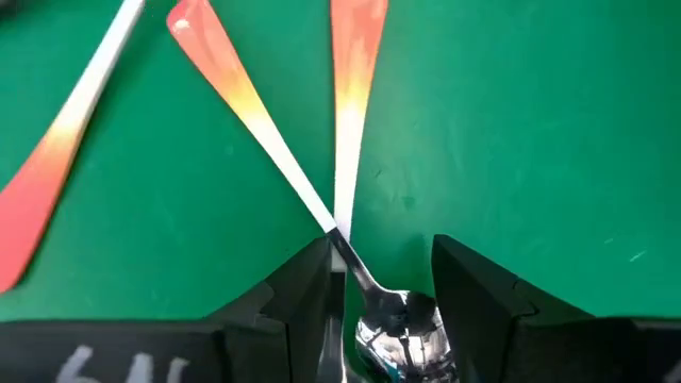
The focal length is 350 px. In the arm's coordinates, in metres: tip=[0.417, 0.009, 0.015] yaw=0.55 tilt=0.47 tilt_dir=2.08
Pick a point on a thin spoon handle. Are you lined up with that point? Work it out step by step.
Thin spoon handle: at (29, 196)
Spot straight below the gripper: (372, 249)
Error right in the image ~ -0.115 m
Error up in the image ~ 0.018 m
Image right, in the arm's axes = (cos(yaw), sin(yaw)) = (cos(0.55), sin(0.55)) = (0.853, 0.523)
Image up, in the arm's axes = (-sin(yaw), cos(yaw)) = (-0.523, 0.853)
Move = error right * image right + error up * image up = -0.115 * (0.853, 0.523) + 0.018 * (-0.523, 0.853) = (-0.108, -0.045) m
Target = tip + move = (0.417, 0.009) + (-0.108, -0.045) = (0.309, -0.036) m
Distance to move = sqrt((-0.108)**2 + (-0.045)**2) = 0.117 m
Lined up (within 0.02 m)? 0.117 >= 0.02, so no
